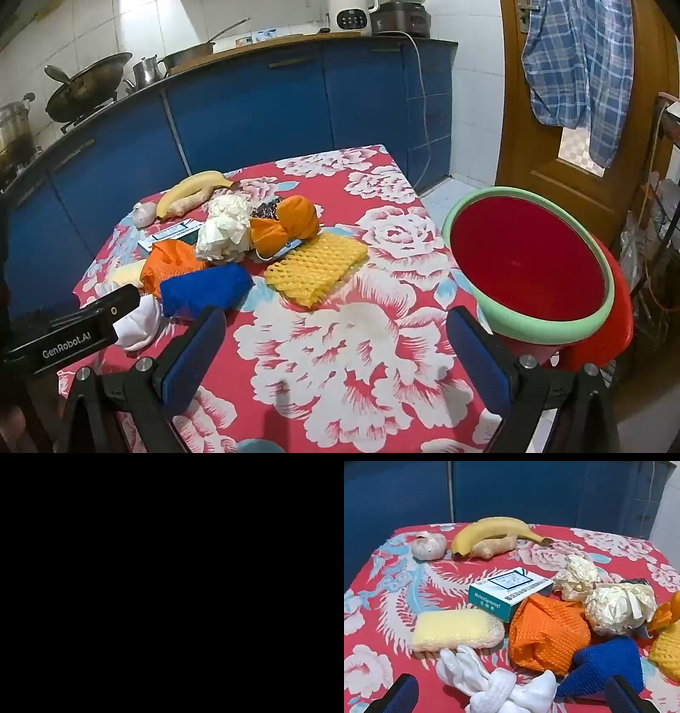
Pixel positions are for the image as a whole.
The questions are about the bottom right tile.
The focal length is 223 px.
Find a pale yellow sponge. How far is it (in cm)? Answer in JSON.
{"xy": [456, 630], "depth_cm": 19.1}
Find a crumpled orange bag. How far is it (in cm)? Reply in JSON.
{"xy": [550, 639], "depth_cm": 16.6}
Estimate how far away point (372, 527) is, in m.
0.43
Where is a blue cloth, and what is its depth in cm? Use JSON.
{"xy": [605, 662], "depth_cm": 15.1}
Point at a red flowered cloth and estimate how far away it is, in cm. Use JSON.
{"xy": [349, 617], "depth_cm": 22.1}
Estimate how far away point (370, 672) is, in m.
0.17
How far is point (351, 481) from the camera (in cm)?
32.6
